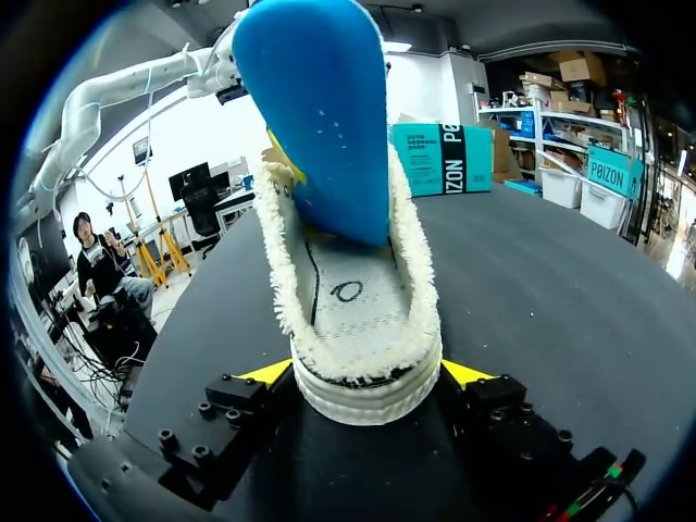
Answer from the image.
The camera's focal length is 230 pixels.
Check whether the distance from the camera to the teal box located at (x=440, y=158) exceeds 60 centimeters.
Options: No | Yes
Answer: No
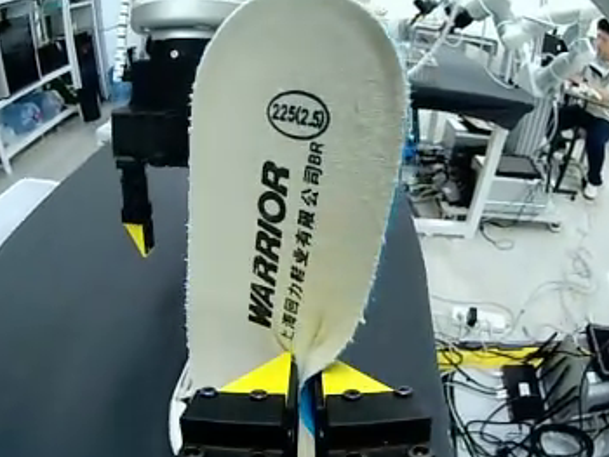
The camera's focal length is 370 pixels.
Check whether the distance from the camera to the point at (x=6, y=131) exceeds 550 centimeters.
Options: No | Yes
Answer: No
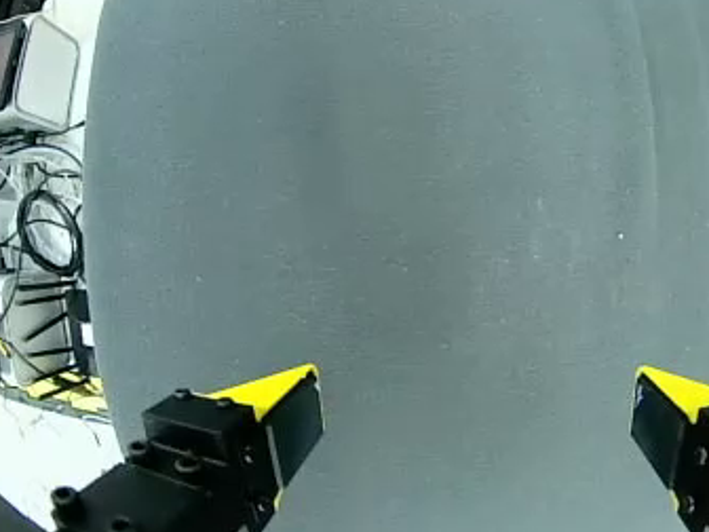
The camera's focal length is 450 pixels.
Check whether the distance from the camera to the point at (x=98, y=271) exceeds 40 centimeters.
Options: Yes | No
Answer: No
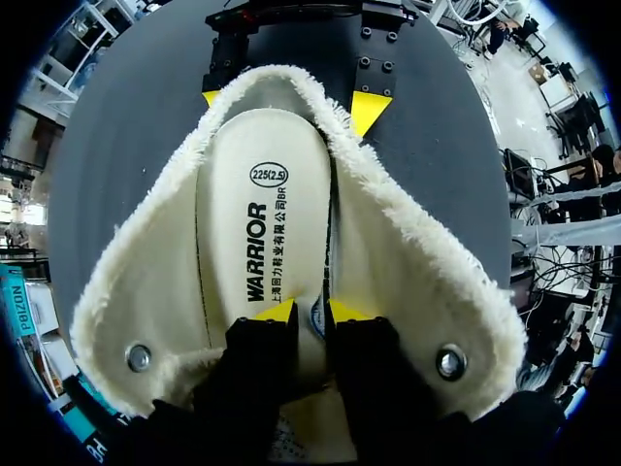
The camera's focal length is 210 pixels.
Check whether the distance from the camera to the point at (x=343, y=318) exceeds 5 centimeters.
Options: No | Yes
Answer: Yes
